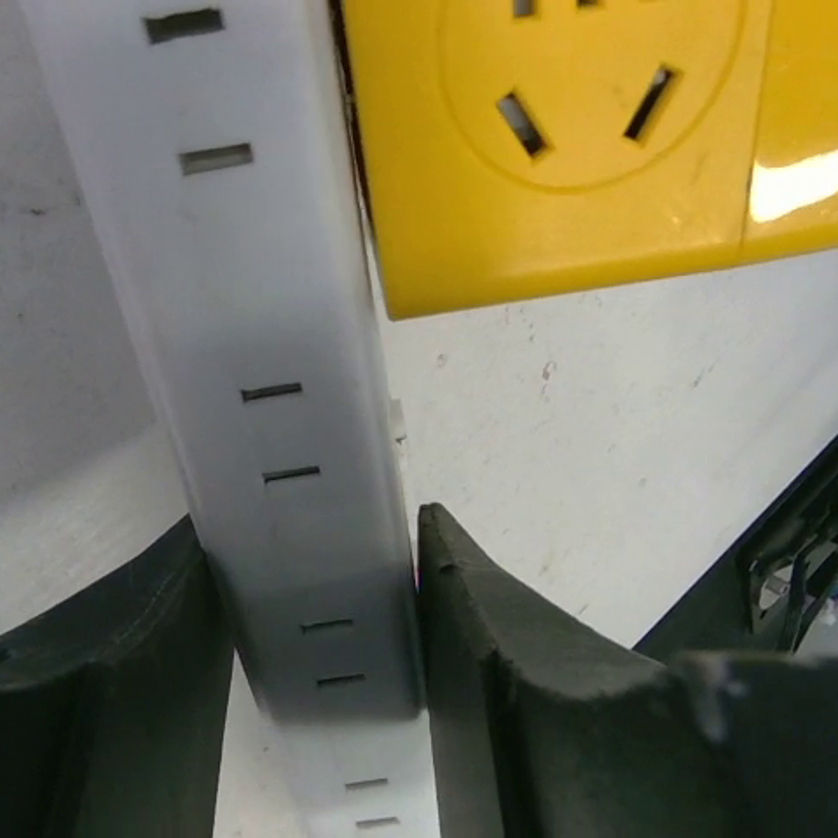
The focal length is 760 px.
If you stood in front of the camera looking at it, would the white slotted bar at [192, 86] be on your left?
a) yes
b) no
b) no
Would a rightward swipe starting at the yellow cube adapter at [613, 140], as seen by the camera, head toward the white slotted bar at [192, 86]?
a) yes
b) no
b) no
